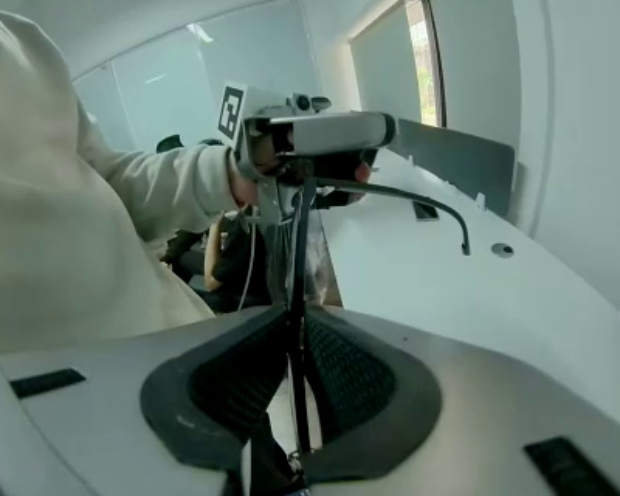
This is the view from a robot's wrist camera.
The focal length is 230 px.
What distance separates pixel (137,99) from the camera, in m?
About 1.86 meters
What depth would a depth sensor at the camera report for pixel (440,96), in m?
About 1.05 meters
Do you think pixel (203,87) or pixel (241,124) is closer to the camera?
Pixel (241,124)
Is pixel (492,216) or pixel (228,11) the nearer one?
Pixel (492,216)
